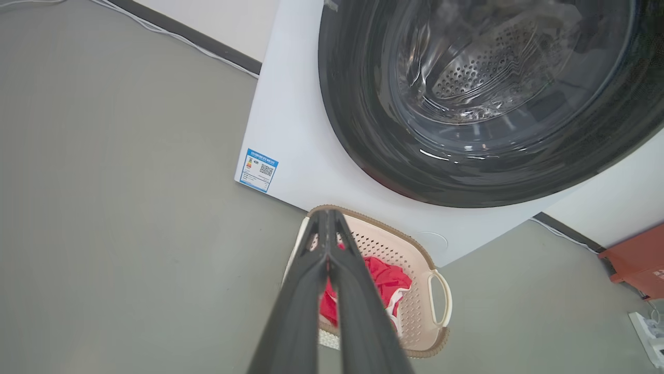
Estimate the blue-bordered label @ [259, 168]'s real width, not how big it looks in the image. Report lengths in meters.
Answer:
0.072 meters
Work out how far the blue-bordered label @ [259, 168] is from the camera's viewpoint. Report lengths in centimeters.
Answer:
60.0 centimeters
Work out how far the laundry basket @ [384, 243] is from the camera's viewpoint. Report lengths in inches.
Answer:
23.3 inches
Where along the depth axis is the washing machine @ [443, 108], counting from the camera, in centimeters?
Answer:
46.4 centimeters
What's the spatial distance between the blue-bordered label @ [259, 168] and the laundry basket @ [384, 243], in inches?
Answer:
13.4 inches
